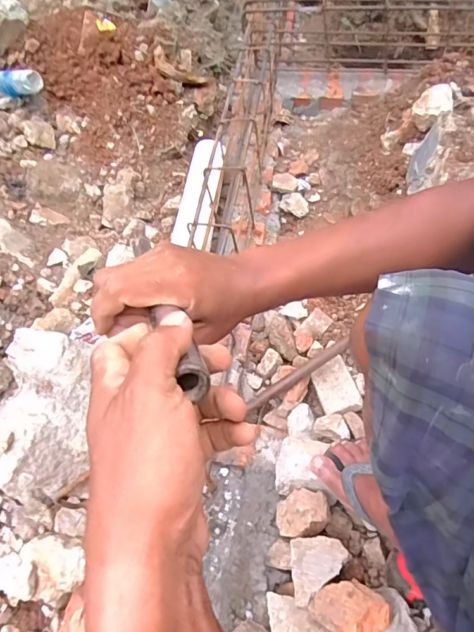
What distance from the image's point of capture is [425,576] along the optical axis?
1.357ft

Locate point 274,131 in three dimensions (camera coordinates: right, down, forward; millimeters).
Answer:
(108, -525, 1205)

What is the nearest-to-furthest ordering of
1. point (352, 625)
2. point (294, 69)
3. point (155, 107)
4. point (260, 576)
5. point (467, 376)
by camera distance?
point (467, 376)
point (352, 625)
point (260, 576)
point (155, 107)
point (294, 69)

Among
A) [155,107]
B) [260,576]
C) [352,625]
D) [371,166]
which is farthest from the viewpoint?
[155,107]

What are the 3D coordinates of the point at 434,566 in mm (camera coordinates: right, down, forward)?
(183, 231, 399)

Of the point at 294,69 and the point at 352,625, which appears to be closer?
the point at 352,625

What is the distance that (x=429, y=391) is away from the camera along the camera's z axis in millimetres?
295

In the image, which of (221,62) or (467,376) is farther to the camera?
(221,62)

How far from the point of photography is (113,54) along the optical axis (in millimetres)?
1140

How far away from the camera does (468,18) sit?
1.205 metres

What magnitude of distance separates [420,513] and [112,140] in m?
1.064

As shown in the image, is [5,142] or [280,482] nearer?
[280,482]

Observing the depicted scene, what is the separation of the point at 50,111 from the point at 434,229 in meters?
1.092

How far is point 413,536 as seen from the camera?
0.387 m

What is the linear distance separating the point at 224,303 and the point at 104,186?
0.842 m

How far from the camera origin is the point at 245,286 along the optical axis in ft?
1.135

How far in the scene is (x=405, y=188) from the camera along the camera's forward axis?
873mm

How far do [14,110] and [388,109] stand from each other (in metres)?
0.931

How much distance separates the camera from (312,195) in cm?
108.2

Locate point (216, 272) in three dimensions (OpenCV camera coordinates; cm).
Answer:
(-1.5, -3.3, 33.2)

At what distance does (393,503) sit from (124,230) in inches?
33.63

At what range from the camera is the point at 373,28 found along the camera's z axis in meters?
1.245

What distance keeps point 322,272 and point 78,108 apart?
102.3cm
